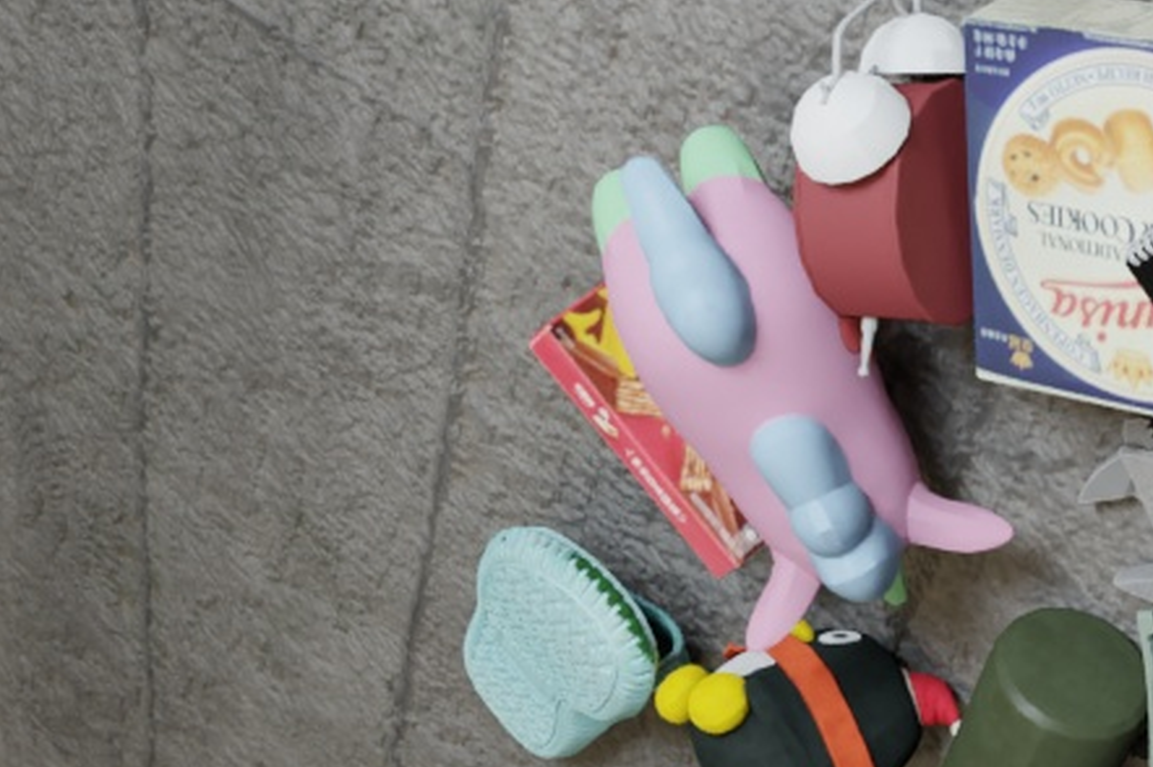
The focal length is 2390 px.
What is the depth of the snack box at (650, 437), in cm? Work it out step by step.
Opposite edges: (558, 312), (745, 561)
Real span across the view ≈ 13.7 cm
Apparent span = sqrt((745 - 558)^2 + (561 - 312)^2) = 311 px
Distance from the camera = focal length * real span / apparent span = 2390 * 13.7 / 311 = 105.3 cm
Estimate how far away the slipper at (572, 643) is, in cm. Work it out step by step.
Opposite edges: (477, 565), (649, 702)
Real span across the view ≈ 11.3 cm
Apparent span = sqrt((649 - 477)^2 + (702 - 565)^2) = 220 px
Distance from the camera = focal length * real span / apparent span = 2390 * 11.3 / 220 = 122.8 cm
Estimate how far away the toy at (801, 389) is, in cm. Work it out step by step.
Opposite edges: (685, 141), (884, 595)
Real span across the view ≈ 19.8 cm
Apparent span = sqrt((884 - 685)^2 + (595 - 141)^2) = 496 px
Distance from the camera = focal length * real span / apparent span = 2390 * 19.8 / 496 = 95.4 cm
